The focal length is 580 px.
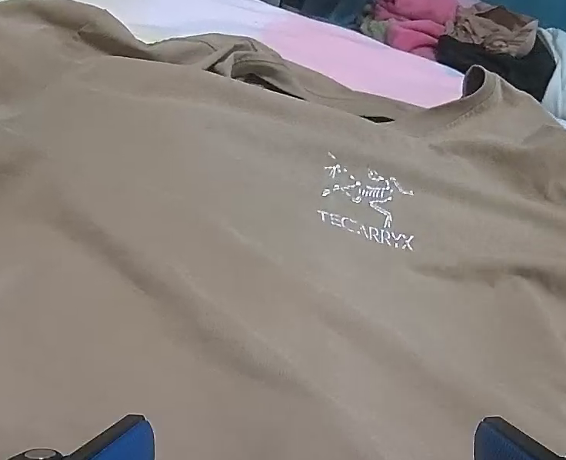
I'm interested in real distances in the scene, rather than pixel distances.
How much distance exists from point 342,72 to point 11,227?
36.1 centimetres

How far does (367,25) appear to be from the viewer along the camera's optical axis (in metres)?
1.413

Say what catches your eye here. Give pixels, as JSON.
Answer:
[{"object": "tan shirt", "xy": [280, 244]}]

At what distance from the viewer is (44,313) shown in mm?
202

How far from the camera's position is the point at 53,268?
0.724ft

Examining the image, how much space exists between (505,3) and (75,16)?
154.5 cm

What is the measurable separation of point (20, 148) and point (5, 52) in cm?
11.7

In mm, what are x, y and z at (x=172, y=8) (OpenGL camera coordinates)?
(-105, 210, -510)

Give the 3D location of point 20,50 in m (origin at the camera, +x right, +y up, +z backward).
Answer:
(-0.173, 0.121, -0.340)

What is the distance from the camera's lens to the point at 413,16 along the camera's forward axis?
4.479 ft

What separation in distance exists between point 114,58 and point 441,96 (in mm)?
323

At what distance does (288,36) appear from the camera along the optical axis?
1.764 ft

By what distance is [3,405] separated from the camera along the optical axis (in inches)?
6.53

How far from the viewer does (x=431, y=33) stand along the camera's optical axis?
4.409 ft

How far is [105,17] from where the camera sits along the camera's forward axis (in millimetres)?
398
